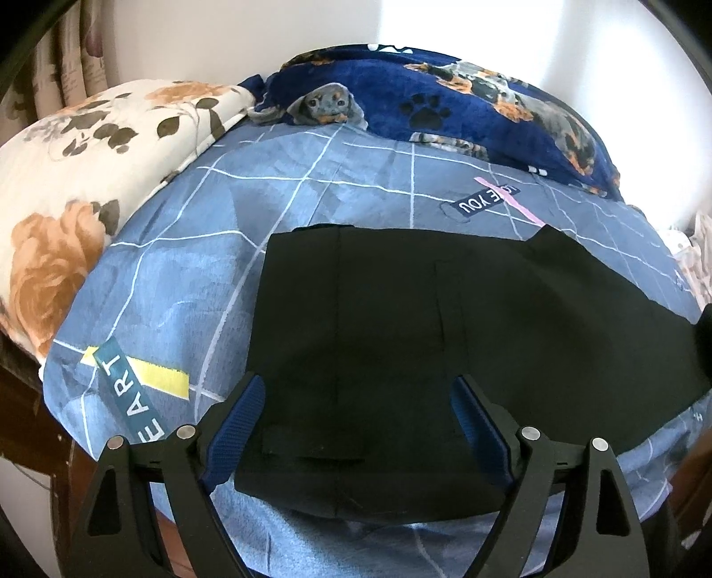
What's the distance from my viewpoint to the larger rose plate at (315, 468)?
larger rose plate not found
From where the camera stands, is the dog-print blanket at (467, 98) or the spot at pixel (212, 451) closer?
the spot at pixel (212, 451)
Do you have the blue bedsheet in sight?
yes
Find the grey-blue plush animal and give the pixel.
not in view
